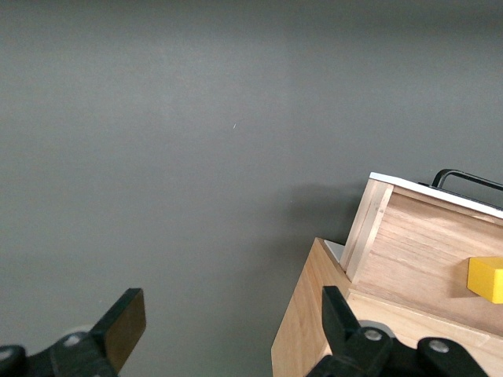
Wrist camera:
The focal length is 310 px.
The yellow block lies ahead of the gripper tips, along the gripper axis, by twenty-five centimetres.
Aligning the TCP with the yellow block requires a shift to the right.
